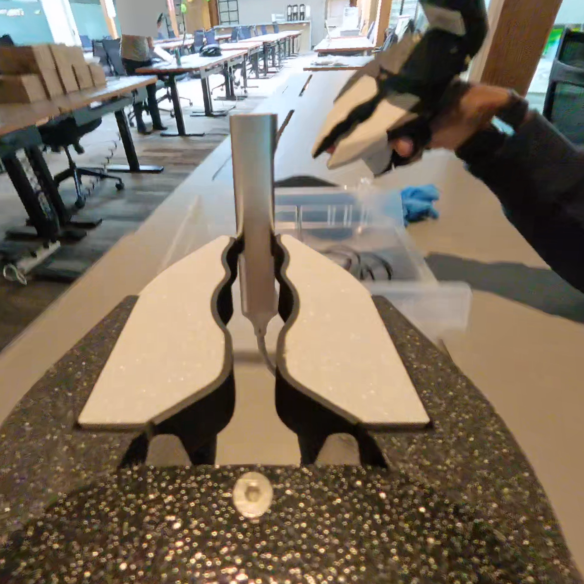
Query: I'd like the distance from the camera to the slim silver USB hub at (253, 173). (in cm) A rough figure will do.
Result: approx. 12 cm
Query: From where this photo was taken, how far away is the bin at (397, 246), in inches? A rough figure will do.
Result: approx. 18 in
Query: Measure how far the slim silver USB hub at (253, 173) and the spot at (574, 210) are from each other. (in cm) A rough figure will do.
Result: approx. 36 cm
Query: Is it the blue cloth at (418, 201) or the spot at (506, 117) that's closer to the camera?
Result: the spot at (506, 117)
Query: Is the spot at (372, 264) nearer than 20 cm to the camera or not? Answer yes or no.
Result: no
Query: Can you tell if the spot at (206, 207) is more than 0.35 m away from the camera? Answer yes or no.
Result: yes
